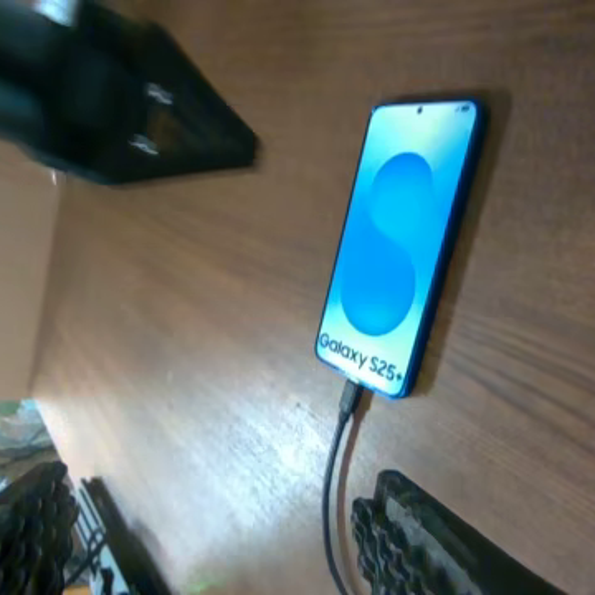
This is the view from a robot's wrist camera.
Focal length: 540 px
Tell me which way, left or right, the TCP should go for the phone at x=422, y=134.
Right, no doubt.
If the end effector travels 30cm straight along where it's pointed, does it stop short of the phone at x=422, y=134?
no
